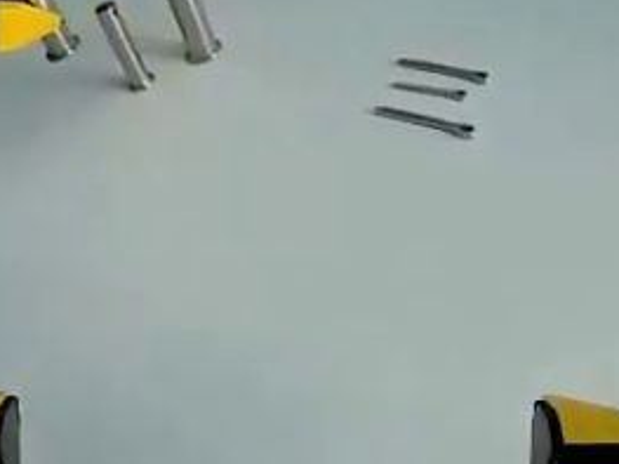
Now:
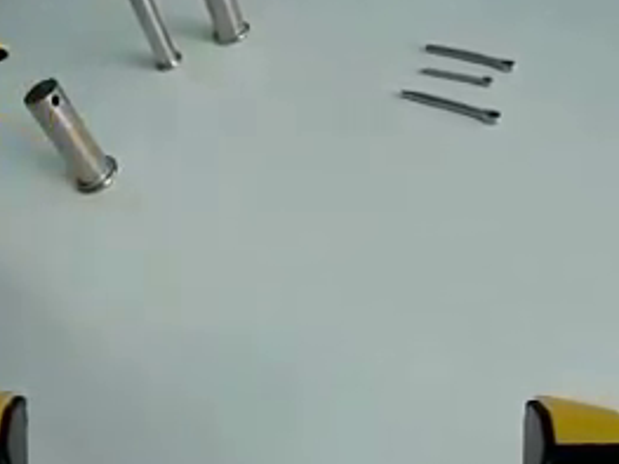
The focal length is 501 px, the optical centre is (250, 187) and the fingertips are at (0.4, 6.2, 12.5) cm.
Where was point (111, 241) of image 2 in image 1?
[91, 260]
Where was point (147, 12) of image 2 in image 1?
[117, 34]
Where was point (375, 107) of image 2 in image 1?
[350, 123]
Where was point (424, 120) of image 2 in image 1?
[400, 136]
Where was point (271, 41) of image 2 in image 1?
[245, 57]
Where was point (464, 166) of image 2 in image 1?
[443, 178]
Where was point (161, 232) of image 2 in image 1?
[139, 251]
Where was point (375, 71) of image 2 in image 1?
[350, 87]
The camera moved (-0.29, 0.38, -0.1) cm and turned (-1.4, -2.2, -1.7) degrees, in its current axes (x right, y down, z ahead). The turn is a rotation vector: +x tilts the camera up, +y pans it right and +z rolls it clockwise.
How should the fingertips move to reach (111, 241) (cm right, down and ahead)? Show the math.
Same point in image 1: (91, 260)
Lens distortion: small
With the camera's turn undone = (91, 260) rotated by (1.4, 2.2, 1.7) degrees = (111, 242)
Parallax in y = 242 - 241 = 1 px, too small to triangulate
Estimated depth ≈ 23.9 cm
Right of the camera ≈ -6.8 cm
Down from the camera ≈ 2.7 cm
From the fingertips = (right, down, depth) - fingertips = (-6.8, 2.7, 23.9) - (0.4, 6.2, 12.5) = (-7.2, -3.5, 11.4) cm
Is that point where the fingertips would close? no
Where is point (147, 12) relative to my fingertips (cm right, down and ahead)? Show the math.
Same point in image 1: (117, 34)
Lens distortion: small
With the camera's turn undone = (117, 34) rotated by (1.4, 2.2, 1.7) degrees = (141, 18)
Parallax in x = 141 - 147 = -6 px, too small to triangulate
Estimated depth ≈ 29.2 cm
Right of the camera ≈ -6.4 cm
Down from the camera ≈ -10.8 cm
From the fingertips = (right, down, depth) - fingertips = (-6.4, -10.8, 29.2) - (0.4, 6.2, 12.5) = (-6.8, -17.0, 16.7) cm
Is that point where the fingertips would close? no
